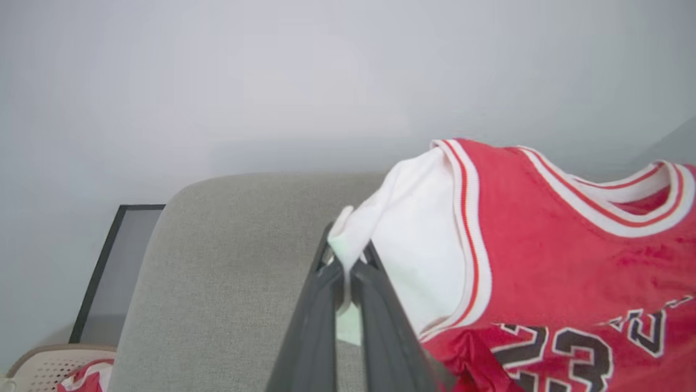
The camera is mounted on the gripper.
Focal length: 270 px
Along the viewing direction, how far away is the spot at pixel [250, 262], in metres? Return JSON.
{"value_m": 0.342}
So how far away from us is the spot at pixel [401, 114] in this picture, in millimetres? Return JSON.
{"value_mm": 464}
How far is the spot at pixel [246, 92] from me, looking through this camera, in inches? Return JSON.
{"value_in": 16.7}
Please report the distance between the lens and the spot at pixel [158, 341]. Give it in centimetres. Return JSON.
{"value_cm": 29.9}
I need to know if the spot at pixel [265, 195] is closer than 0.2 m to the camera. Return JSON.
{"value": false}
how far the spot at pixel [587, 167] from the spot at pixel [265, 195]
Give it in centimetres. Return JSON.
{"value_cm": 72.5}
